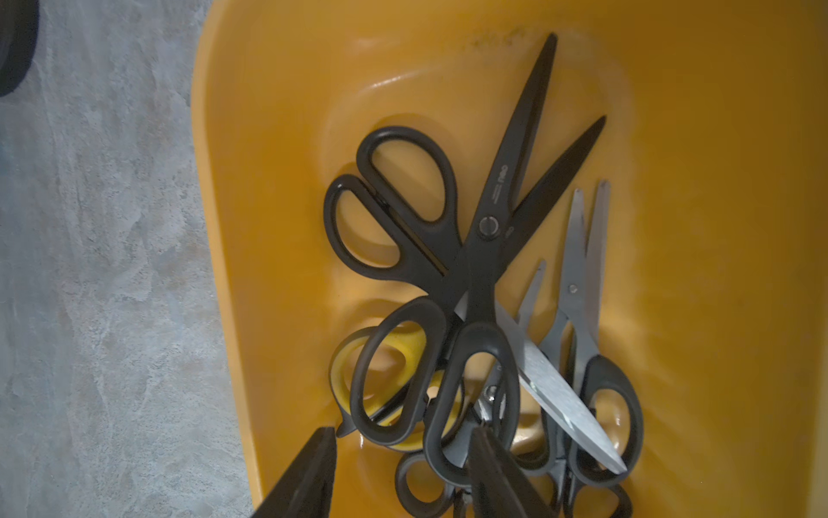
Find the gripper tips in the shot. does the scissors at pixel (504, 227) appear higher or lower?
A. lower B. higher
B.
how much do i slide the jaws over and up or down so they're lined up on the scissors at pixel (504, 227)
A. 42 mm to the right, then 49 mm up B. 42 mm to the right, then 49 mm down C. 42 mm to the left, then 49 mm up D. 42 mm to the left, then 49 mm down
A.
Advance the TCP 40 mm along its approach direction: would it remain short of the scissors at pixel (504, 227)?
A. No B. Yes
B.
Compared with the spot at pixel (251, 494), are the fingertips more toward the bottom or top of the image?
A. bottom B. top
B.
